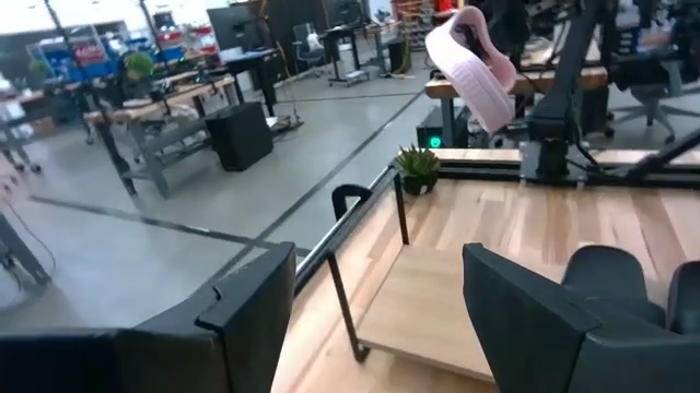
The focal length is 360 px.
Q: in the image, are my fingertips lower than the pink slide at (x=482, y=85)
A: Yes.
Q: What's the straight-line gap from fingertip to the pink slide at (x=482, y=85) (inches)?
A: Estimated at 9.5in.
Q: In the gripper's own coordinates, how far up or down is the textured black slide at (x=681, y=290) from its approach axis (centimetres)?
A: The gripper's vertical error to the textured black slide at (x=681, y=290), expressed in its own frame, is 16.8cm down.
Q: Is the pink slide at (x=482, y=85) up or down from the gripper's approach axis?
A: In the end effector's frame, the vertical direction toward the pink slide at (x=482, y=85) is up.
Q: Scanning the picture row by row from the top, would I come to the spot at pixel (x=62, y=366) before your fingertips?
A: No.
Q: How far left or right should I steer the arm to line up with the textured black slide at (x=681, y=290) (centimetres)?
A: For the textured black slide at (x=681, y=290): 34.6cm to the right.
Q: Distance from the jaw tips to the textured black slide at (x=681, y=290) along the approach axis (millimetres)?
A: Something like 229mm.
